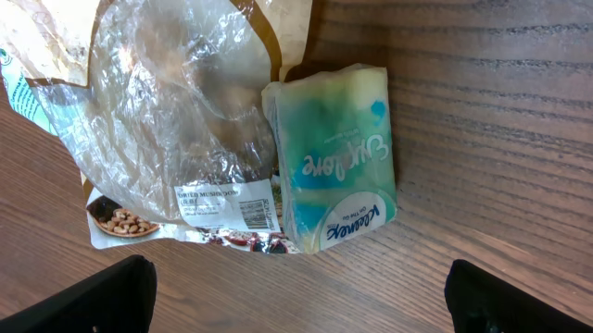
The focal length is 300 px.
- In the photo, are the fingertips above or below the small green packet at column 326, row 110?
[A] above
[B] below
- B
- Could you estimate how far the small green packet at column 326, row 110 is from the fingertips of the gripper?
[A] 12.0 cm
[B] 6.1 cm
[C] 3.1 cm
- B
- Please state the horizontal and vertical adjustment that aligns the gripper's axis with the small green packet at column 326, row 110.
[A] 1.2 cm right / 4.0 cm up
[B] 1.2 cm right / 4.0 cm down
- A
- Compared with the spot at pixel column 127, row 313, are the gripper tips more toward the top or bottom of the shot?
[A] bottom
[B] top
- B
